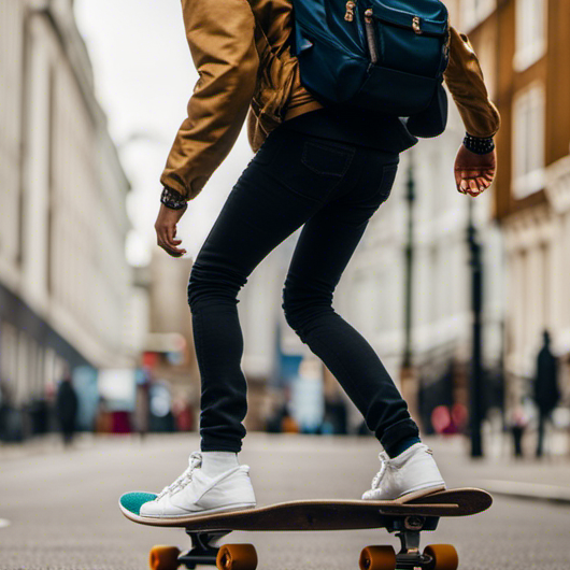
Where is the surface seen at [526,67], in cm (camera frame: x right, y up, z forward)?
(586, 529, 4479)

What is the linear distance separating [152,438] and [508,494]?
47.5 m

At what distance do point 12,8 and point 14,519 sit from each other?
46300 millimetres

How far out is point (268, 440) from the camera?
58.9 metres

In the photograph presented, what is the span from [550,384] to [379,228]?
43.8 m

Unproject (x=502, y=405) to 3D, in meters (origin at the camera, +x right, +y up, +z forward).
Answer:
(4.31, -2.40, 36.60)

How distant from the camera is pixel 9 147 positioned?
53372 millimetres

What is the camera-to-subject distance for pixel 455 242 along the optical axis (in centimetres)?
5673

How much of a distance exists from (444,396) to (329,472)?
3316cm

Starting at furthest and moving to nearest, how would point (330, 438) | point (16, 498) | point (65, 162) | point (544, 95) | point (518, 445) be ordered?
point (65, 162) > point (330, 438) > point (544, 95) > point (518, 445) > point (16, 498)

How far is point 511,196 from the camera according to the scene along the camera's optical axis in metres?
46.4

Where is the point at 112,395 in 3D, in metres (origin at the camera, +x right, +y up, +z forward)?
(-6.50, -4.15, 69.06)

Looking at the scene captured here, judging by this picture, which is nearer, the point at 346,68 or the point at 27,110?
the point at 346,68

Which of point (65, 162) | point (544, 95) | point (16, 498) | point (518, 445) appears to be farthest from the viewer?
point (65, 162)

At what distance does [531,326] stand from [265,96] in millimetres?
39025

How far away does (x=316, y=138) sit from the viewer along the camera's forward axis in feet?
17.5

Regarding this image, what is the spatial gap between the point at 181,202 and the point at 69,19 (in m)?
65.9

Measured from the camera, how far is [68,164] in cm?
7158

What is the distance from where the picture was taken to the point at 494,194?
48190mm

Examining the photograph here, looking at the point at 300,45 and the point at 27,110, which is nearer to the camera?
the point at 300,45

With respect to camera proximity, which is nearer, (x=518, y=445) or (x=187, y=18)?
(x=187, y=18)

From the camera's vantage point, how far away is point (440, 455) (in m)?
31.7

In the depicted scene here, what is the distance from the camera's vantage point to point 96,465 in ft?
75.7
